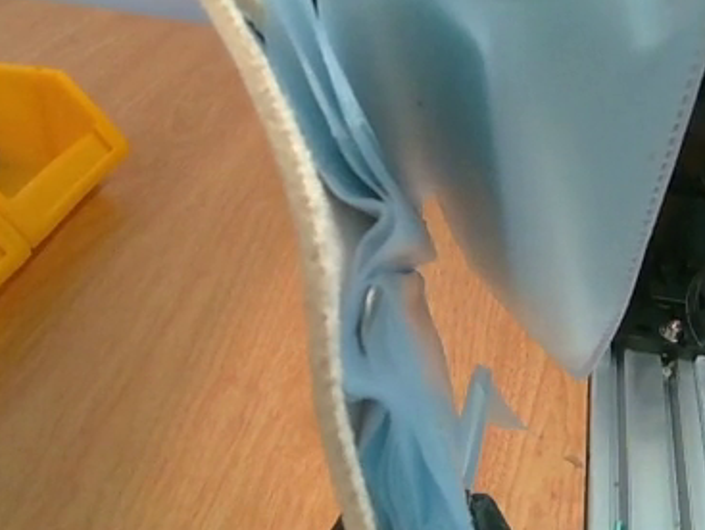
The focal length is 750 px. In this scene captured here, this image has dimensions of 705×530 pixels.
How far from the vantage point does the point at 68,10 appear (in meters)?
0.80

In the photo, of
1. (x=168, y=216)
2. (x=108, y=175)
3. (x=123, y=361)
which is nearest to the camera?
(x=123, y=361)

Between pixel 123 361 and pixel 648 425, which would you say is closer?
pixel 648 425

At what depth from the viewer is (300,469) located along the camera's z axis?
368mm

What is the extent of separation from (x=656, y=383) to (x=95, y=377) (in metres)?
0.31

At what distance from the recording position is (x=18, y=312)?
0.45 m

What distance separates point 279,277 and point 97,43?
0.39 m

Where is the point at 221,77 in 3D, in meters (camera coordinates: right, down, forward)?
(-0.116, -0.168, 0.688)

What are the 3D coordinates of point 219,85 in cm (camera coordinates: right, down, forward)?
(-11.6, -15.9, 67.8)

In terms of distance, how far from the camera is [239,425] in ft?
1.27

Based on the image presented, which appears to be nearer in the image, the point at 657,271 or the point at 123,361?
the point at 123,361

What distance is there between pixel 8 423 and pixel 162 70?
40.2 cm

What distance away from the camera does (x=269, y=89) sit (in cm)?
6.6

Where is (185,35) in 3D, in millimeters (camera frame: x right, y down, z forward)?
(-163, -226, 756)

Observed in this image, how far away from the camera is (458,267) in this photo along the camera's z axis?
0.49 metres

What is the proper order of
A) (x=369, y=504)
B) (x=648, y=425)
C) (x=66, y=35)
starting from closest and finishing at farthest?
(x=369, y=504) < (x=648, y=425) < (x=66, y=35)

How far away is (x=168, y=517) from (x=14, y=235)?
195 millimetres

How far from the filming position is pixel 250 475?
36.5cm

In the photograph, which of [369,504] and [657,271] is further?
[657,271]

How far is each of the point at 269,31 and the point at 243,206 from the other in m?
0.47

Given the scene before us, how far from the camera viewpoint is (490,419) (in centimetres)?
39.0

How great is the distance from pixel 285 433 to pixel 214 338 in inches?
3.13

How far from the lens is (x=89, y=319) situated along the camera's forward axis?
1.459ft
